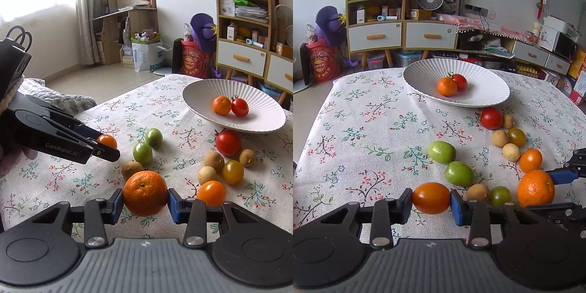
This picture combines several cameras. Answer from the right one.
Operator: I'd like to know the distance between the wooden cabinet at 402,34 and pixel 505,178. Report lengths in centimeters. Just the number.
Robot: 115.0
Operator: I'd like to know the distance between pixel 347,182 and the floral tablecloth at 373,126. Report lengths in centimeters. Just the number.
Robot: 10.3
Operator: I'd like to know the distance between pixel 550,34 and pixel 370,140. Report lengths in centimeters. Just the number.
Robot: 192.8
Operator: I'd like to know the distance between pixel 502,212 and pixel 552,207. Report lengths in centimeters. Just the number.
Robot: 6.8
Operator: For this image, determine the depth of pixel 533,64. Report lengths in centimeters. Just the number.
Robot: 133.1
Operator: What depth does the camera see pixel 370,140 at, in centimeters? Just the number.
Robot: 22.7
